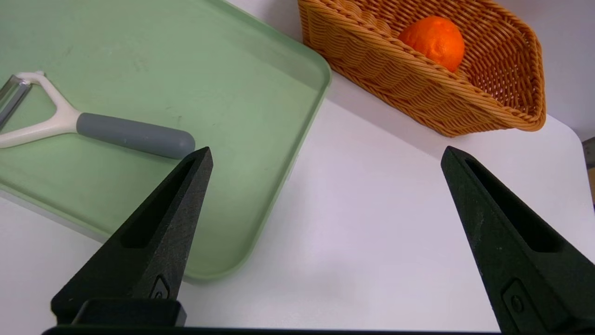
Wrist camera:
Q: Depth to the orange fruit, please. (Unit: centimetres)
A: 31.1
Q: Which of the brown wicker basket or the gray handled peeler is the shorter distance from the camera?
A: gray handled peeler
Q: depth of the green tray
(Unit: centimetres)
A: 30.4
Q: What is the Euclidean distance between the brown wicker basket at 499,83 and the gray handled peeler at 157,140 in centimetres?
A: 39.5
